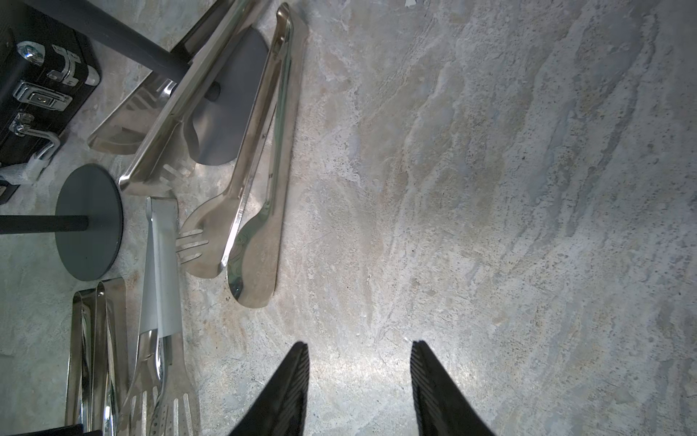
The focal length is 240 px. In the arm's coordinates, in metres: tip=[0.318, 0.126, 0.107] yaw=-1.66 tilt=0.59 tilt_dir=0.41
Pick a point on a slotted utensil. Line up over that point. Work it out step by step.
Slotted utensil: pixel (175, 415)
Where the gripper would land: (396, 291)
Gap right in the image ≈ -0.234 m
Gap up in the image ≈ -0.138 m
Image right, in the arm's axes = (cos(yaw), sin(yaw)) = (cos(-1.66), sin(-1.66)) = (-0.089, -0.996)
Image up, in the arm's axes = (-sin(yaw), cos(yaw)) = (0.996, -0.089)
Move = gap right × image right + gap up × image up = -0.234 × (-0.089, -0.996) + (-0.138) × (0.996, -0.089) = (-0.117, 0.245) m
Goal = tip + move = (0.318, 0.126) + (-0.117, 0.245) = (0.201, 0.371) m
Length of the move = √((-0.117)² + 0.245²) = 0.272 m
Lined up to begin with (within 0.02 m)? 0.272 ≥ 0.02, so no
